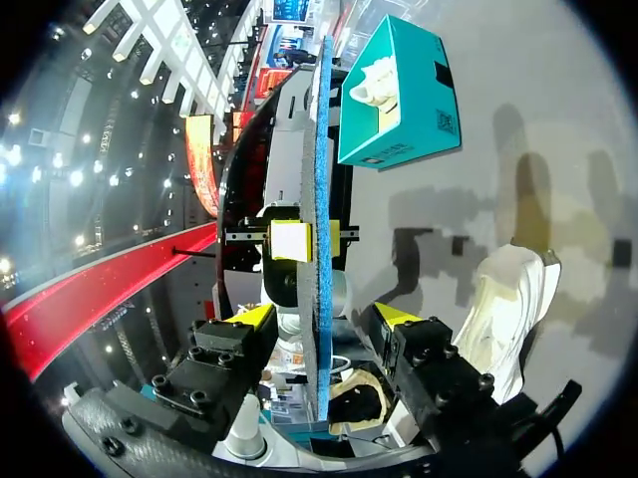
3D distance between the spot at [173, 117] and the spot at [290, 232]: 696cm.
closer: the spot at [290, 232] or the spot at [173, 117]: The spot at [290, 232].
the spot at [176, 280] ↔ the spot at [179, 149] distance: 417cm.
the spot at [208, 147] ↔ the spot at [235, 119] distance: 126cm.
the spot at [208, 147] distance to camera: 523cm.
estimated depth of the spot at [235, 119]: 559cm.
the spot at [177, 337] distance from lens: 544cm.
